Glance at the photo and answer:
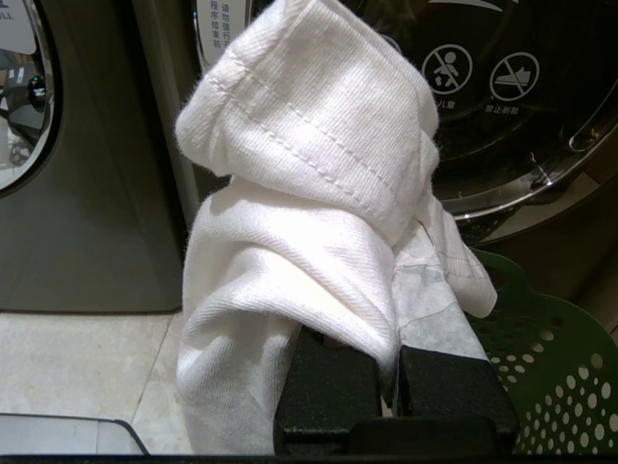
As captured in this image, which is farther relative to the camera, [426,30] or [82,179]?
[82,179]

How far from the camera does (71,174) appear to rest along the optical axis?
1.975 ft

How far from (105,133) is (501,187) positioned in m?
0.518

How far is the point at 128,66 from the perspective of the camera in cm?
52.0

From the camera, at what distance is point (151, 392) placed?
2.447 feet

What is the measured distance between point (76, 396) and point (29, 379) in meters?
0.096

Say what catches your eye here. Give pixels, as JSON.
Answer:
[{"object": "white garment", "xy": [308, 194]}]

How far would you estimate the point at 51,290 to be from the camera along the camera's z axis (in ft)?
2.587

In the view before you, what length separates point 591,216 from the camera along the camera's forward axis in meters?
0.554

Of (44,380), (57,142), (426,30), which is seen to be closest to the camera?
(426,30)

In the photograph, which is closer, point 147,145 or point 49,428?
point 49,428

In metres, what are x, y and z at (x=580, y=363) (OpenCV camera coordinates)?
(0.358, 0.173, 0.526)

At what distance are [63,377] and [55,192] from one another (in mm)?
350

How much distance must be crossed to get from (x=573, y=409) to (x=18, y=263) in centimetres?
88.2

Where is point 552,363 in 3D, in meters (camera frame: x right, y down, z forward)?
(0.344, 0.185, 0.569)

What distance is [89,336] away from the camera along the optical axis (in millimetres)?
821

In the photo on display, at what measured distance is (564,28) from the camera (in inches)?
15.50

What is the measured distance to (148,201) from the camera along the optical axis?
654 millimetres
